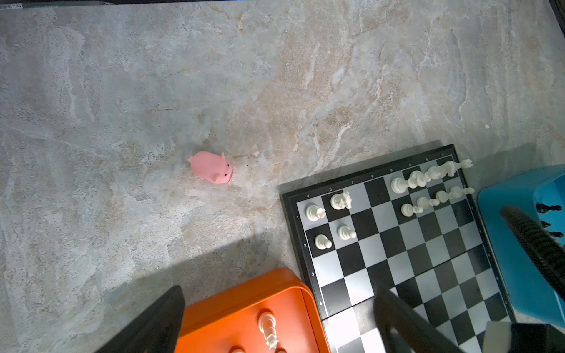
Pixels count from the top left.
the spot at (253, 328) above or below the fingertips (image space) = below
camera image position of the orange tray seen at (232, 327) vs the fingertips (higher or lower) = lower
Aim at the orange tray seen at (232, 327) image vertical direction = down
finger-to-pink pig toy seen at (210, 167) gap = 159 millimeters
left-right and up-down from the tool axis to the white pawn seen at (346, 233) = right: 83 millimeters / down: 70 millimeters
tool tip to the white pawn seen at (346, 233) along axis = 124 millimeters
